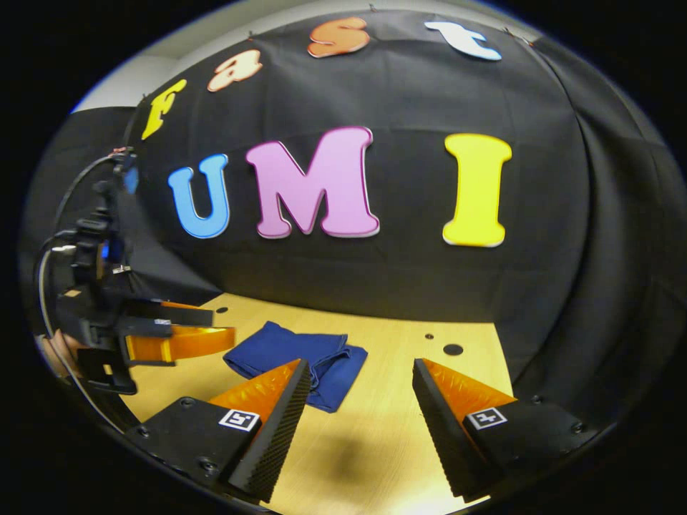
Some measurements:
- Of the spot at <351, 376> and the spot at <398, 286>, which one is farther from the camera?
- The spot at <398, 286>
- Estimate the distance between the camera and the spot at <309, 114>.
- 0.492 m
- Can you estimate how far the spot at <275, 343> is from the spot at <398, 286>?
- 0.398 m
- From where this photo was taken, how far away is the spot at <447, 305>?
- 0.609 m
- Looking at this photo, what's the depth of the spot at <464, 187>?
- 0.460 m
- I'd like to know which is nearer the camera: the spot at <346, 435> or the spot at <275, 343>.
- The spot at <346, 435>
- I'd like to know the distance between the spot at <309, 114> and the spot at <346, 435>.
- 0.826 m
